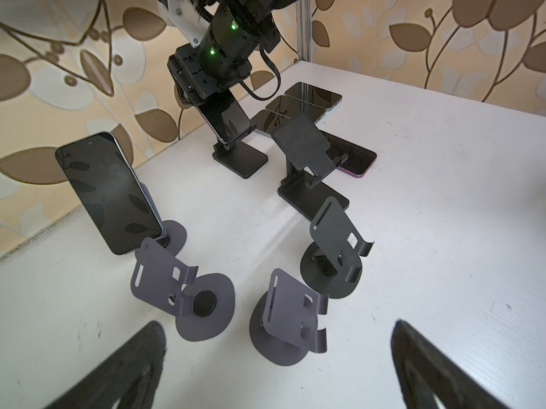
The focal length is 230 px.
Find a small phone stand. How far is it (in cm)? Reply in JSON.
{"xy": [285, 333], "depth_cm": 21.9}
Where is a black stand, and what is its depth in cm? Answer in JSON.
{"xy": [237, 156], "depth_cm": 49.1}
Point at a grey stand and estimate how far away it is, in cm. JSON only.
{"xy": [201, 305], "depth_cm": 31.0}
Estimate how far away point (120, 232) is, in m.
0.314
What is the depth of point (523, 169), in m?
0.389
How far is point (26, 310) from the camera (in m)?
0.344
